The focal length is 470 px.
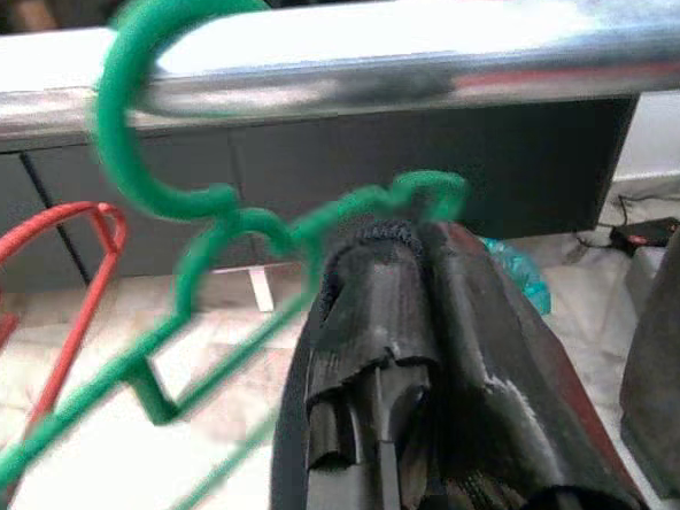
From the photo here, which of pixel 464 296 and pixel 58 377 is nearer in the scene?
pixel 464 296

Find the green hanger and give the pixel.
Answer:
[222,229]

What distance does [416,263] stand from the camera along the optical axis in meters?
0.076

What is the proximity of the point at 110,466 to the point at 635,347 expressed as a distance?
98.1cm

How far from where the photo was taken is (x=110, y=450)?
36.21 inches

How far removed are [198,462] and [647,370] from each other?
0.813 metres

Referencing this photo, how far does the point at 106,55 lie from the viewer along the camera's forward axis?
9.4 centimetres

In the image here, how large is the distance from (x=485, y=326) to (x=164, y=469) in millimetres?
978

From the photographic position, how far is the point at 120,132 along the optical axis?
87 millimetres

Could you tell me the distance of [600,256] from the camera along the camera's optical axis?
1.242 metres

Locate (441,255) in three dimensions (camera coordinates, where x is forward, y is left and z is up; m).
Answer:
(0.076, -0.017, 0.000)

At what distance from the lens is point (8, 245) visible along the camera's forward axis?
0.598 feet

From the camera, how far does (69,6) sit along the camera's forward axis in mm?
928

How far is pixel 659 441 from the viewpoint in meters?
0.769

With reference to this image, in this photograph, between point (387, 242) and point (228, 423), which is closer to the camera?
point (387, 242)

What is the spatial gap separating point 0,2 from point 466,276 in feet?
3.968

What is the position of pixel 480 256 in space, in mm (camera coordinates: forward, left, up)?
(77, -23, 0)
